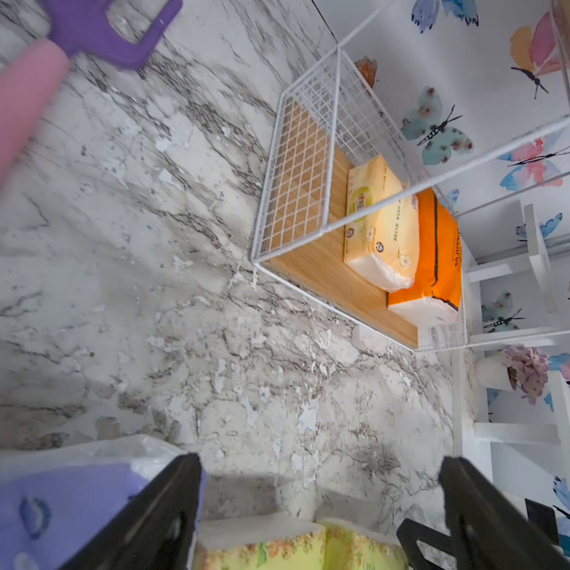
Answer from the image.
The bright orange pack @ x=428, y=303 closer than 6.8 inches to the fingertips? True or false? false
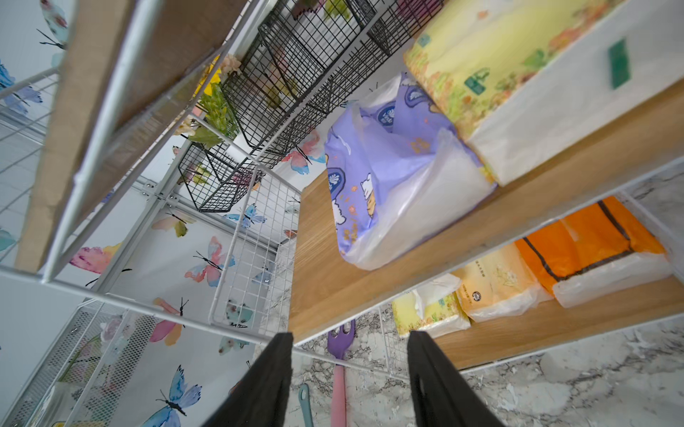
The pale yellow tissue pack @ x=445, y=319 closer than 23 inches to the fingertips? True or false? true
